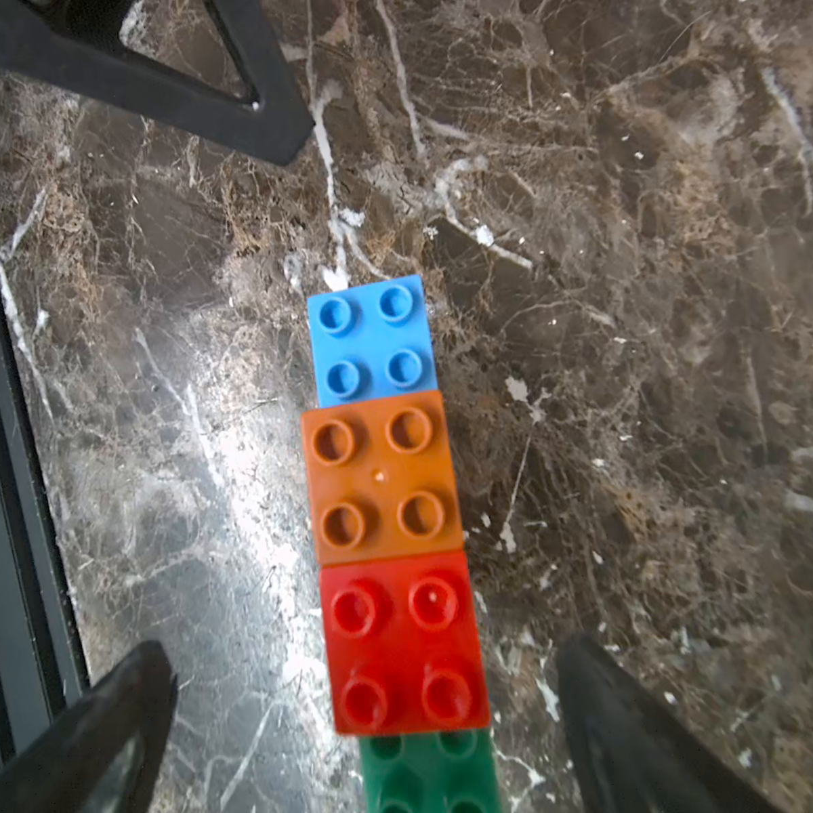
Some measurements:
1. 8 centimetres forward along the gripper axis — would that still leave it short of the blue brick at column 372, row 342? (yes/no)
no
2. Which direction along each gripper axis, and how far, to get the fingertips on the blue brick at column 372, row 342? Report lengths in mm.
right: 2 millimetres; up: 49 millimetres; forward: 50 millimetres
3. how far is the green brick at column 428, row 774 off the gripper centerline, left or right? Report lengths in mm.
right: 14 millimetres
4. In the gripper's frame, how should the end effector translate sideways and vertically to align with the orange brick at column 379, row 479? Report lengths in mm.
right: 3 millimetres; up: 33 millimetres
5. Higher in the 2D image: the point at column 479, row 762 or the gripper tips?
the gripper tips
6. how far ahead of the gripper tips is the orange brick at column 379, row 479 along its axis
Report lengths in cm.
1.5 centimetres
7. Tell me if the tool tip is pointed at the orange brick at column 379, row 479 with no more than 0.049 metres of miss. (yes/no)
yes
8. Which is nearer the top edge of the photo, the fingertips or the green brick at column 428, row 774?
the fingertips
